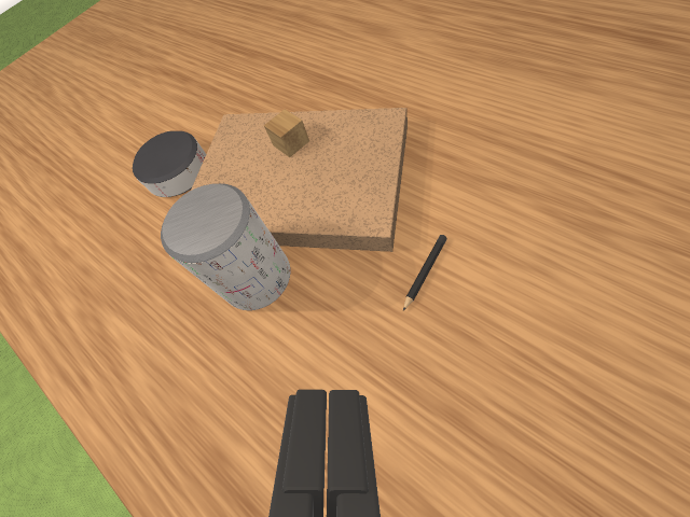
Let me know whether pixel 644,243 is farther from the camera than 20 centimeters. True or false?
True
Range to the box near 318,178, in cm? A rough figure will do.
Roughly 39 centimeters from the viewpoint.
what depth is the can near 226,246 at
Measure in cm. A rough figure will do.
About 27 centimeters from the camera.
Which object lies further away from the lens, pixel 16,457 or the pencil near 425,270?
Farther: pixel 16,457
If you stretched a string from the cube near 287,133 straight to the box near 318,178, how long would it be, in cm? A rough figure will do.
About 6 centimeters apart.
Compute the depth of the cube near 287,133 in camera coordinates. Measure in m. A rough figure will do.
Its depth is about 0.39 meters.
